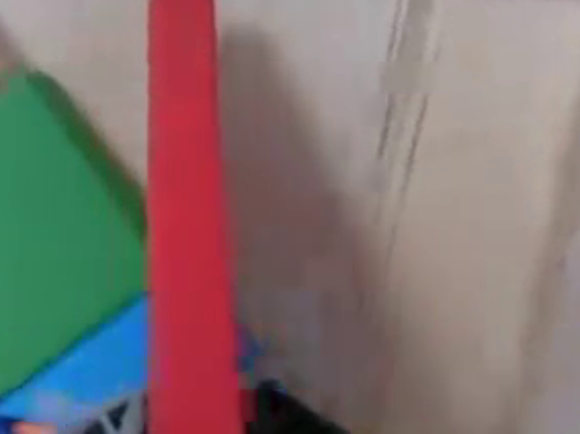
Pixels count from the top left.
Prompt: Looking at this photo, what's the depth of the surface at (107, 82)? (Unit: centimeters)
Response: 13.7 cm, roughly.

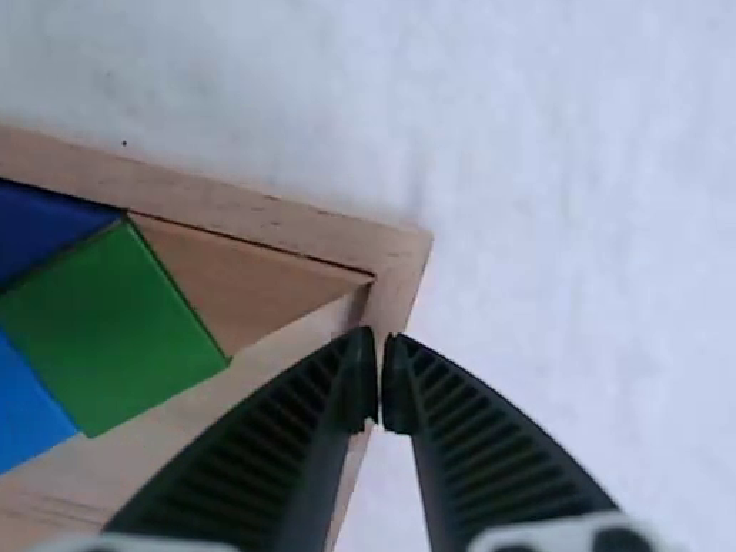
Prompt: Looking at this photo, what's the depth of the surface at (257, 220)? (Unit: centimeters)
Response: 13.4 cm, roughly.

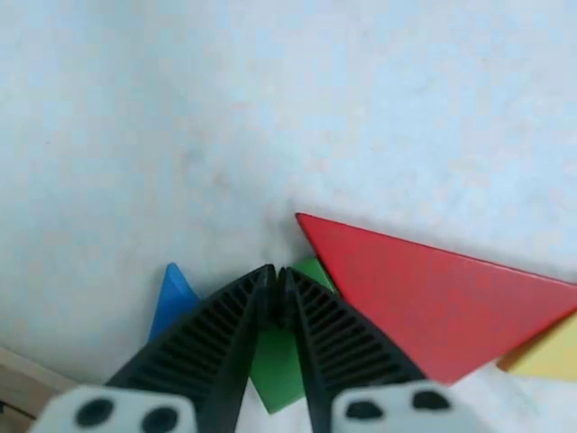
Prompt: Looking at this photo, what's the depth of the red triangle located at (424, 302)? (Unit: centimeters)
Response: 12.5 cm, roughly.

